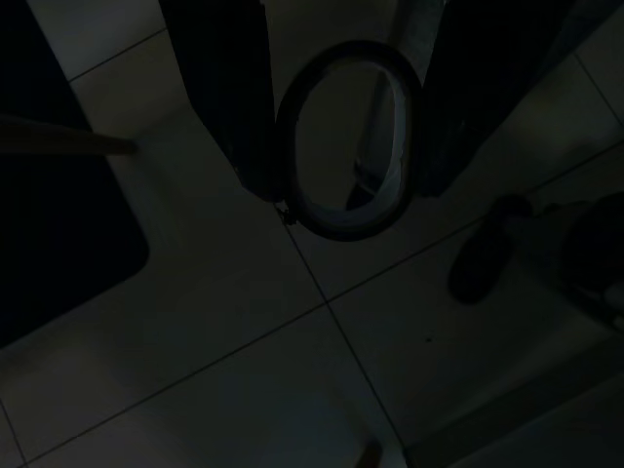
Question: What depth would a depth sensor at the camera report for the spot at pixel [250, 392]?
A: 17.4 centimeters
B: 43.4 centimeters
C: 27.5 centimeters
D: 68.5 centimeters
Answer: D

Question: For this image, determine the depth of the spot at pixel [577, 71].
A: 133.0 centimeters
B: 70.5 centimeters
C: 472.3 centimeters
D: 250.6 centimeters
Answer: B

Question: the depth at the spot at pixel [534, 198]?
A: 136.6 centimeters
B: 69.5 centimeters
Answer: B

Question: Find the distance between the spot at pixel [387, 377] and the camera.
A: 68.4 centimeters
B: 136.4 centimeters
C: 272.1 centimeters
D: 34.3 centimeters
Answer: A

Question: What's the depth to the spot at pixel [236, 352]?
A: 34.5 centimeters
B: 17.3 centimeters
C: 8.7 centimeters
D: 68.5 centimeters
Answer: D

Question: Now find how far the spot at pixel [534, 198] is from the spot at pixel [387, 377].
A: 72.1 centimeters
B: 40.7 centimeters
Answer: B

Question: What is the depth value of the spot at pixel [369, 310]?
A: 68.7 centimeters
B: 134.4 centimeters
Answer: A

Question: How far does the spot at pixel [326, 343] lie from the point of view of this shot?
A: 141.6 centimeters
B: 68.6 centimeters
C: 292.3 centimeters
D: 33.2 centimeters
Answer: B

